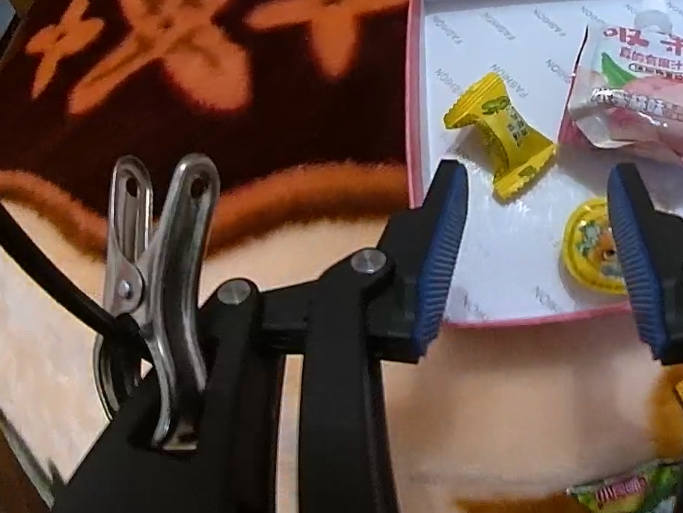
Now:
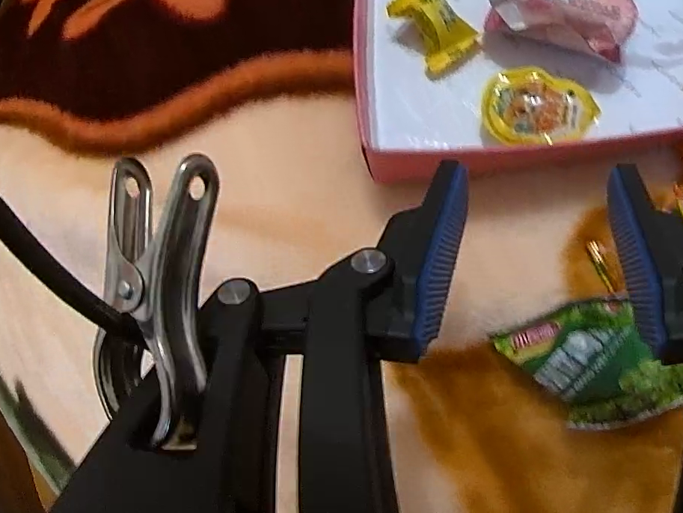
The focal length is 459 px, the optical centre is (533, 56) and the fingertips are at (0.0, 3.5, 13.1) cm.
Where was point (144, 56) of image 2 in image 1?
[158, 150]
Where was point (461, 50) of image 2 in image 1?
[534, 168]
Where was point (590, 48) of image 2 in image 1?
out of view
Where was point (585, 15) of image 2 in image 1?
[682, 130]
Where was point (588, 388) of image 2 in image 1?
out of view
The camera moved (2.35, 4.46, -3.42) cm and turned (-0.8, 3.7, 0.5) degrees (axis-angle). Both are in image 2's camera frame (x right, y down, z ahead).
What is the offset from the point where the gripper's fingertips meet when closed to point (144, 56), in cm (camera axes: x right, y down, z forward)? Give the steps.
Match in image 1: (158, 150)
Lens distortion: too large to triangulate
Estimated depth ~ 18.9 cm
Right of the camera ~ -21.9 cm
Down from the camera ~ 0.0 cm
From the fingertips = (right, down, depth) - fingertips = (-21.9, 0.0, 18.9) - (0.0, 3.5, 13.1) = (-21.9, -3.5, 5.8) cm
Between the fingers? no
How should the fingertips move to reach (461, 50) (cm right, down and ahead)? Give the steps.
Match in image 1: (534, 168)
Lens distortion: small
With the camera's turn undone = (534, 168) rotated by (0.8, -3.7, -0.5) degrees = (505, 162)
Shift in y = 162 - 50 = 112 px
Pixels from centre = 162 - 56 = 106 px
Depth = (focal length * move down - pixels from centre * move ahead) / shift = (459 * 4.46 - 106 * (-3.42)) / 112 = (2047.14 - (-362.52)) / 112 = 2409.66 / 112 = 21.5 cm
Right of the camera = (x - centre x) * depth / focal length = (461 - 533) * 21.5 / 459 = -3.4 cm
Down from the camera = (y - centre y) * depth / focal length = (50 - 56) * 21.5 / 459 = -0.3 cm
From the fingertips = (right, down, depth) - fingertips = (-3.4, -0.3, 21.5) - (0.0, 3.5, 13.1) = (-3.4, -3.8, 8.4) cm
Between the fingers? no
